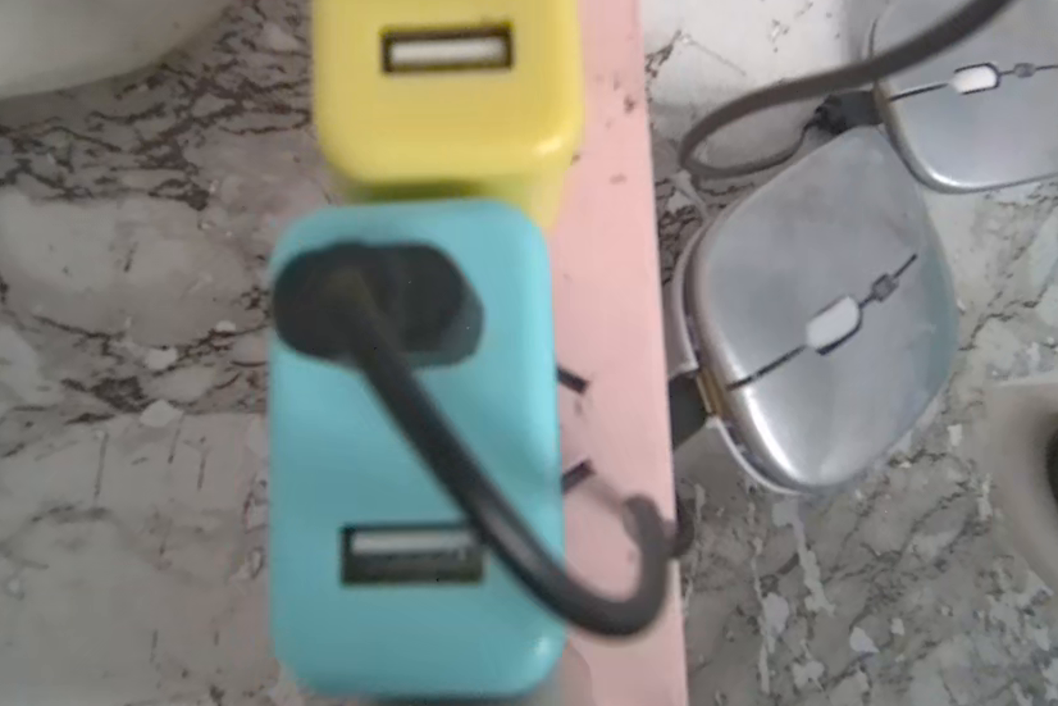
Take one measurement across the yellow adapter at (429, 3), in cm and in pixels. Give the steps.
Actual span ≈ 2.5 cm
Opposite edges: (310, 7), (578, 0)
Span in pixels = √((578 - 310)² + (7 - 0)²) = 268 px
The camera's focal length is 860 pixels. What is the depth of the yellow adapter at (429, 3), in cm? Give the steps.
Depth = focal length × actual span / span in pixels = 860 × 2.5 / 268 = 8.0 cm
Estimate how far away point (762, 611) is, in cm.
19.3
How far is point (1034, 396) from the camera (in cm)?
11.4
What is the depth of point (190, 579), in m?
0.138
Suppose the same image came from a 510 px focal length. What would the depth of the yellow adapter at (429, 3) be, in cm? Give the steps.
Depth = focal length × actual span / span in pixels = 510 × 2.5 / 268 = 4.8 cm
